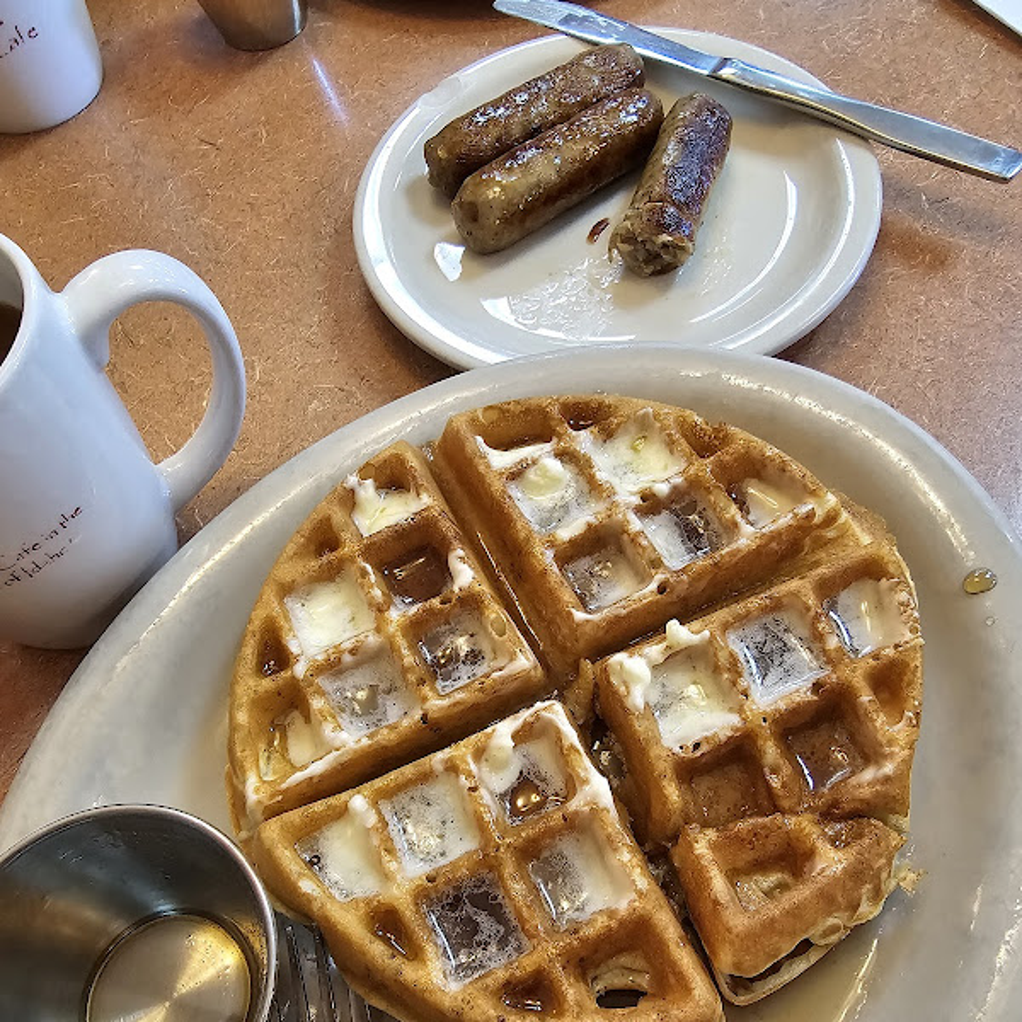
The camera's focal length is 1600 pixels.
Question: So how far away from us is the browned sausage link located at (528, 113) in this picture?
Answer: 53.9 centimeters

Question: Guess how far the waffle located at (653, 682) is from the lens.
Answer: 40.9 centimeters

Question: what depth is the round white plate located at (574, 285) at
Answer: 51.9 centimeters

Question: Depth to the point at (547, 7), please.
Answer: 58.6 centimeters

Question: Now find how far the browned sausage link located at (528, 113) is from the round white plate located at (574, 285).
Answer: 6.6 centimeters

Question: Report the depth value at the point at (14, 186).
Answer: 58.4 centimeters

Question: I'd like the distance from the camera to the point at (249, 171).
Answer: 57.9 centimeters

